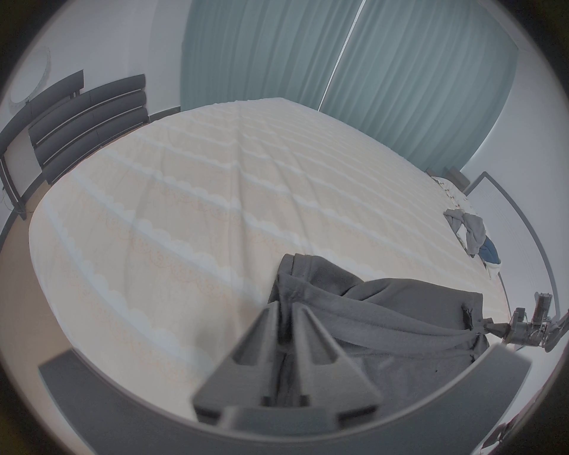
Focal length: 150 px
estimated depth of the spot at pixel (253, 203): 19.8 centimeters.
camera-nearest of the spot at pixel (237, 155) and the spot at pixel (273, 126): The spot at pixel (237, 155).
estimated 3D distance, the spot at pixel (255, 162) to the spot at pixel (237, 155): 3.5 centimeters.
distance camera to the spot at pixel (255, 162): 26.1 centimeters.
